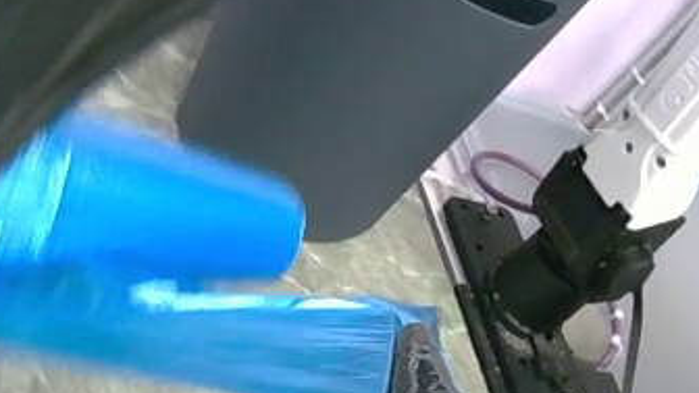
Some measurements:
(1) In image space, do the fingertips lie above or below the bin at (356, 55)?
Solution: Below
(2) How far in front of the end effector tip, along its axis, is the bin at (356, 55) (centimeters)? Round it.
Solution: Roughly 26 cm
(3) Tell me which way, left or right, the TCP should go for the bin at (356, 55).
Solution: Left
